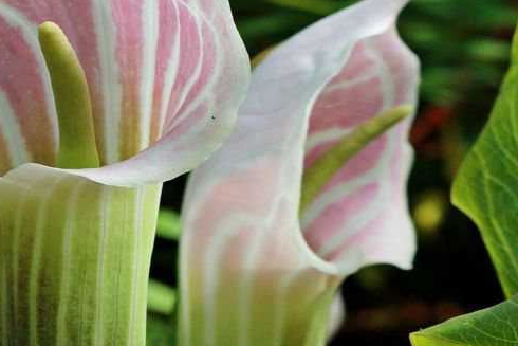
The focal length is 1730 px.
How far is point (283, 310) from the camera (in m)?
0.367
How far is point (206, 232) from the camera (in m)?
0.366
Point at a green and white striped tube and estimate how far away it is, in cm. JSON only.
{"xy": [63, 313], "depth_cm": 32.2}
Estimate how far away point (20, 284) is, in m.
0.324
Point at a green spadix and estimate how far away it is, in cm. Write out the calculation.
Pixel: (69, 99)
Endpoints: (50, 21), (84, 166)
Span in pixels = sqrt((84 - 50)^2 + (166 - 21)^2) = 149 px
Actual span ≈ 2.9 cm
Depth = focal length * actual span / span in pixels = 1730 * 2.9 / 149 = 33.7 cm
